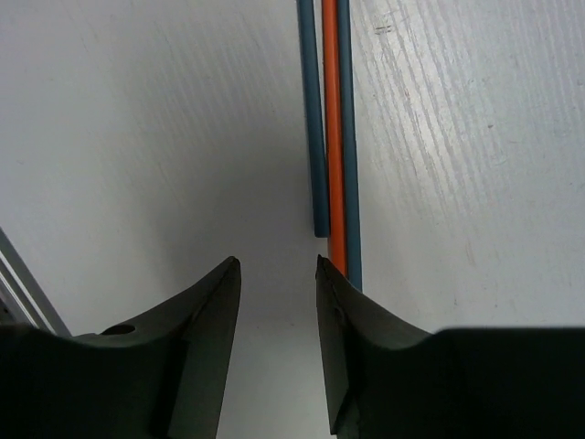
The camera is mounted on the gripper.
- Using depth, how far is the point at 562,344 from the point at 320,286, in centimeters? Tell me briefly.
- approx 9.5 centimetres
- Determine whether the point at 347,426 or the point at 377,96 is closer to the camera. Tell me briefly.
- It's the point at 347,426.
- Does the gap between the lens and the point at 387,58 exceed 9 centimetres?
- Yes.
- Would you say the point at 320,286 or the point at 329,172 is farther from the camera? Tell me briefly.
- the point at 329,172
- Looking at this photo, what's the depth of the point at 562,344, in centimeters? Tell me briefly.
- Close to 3.3 centimetres.
